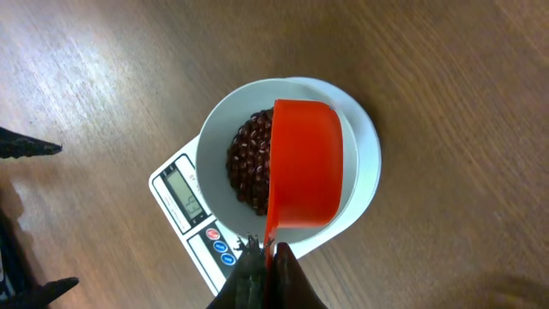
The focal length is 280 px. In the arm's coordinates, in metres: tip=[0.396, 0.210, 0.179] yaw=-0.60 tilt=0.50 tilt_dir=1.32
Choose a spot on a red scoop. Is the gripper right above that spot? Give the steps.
Red scoop: at (304, 163)
Going straight down, the gripper lands at: (307, 196)
Gap right in the image ≈ 0.011 m
Gap up in the image ≈ 0.032 m
Image right, in the arm's axes = (cos(yaw), sin(yaw)) = (cos(-0.60), sin(-0.60)) = (0.825, -0.565)
Image up, in the arm's axes = (-sin(yaw), cos(yaw)) = (0.565, 0.825)
Move = gap right * image right + gap up * image up = 0.011 * (0.825, -0.565) + 0.032 * (0.565, 0.825) = (0.027, 0.020) m
Goal = tip + move = (0.396, 0.210) + (0.027, 0.020) = (0.423, 0.230) m
Length of the move = sqrt(0.027^2 + 0.020^2) = 0.034 m
Lined up (within 0.02 m)? 0.034 >= 0.02, so no
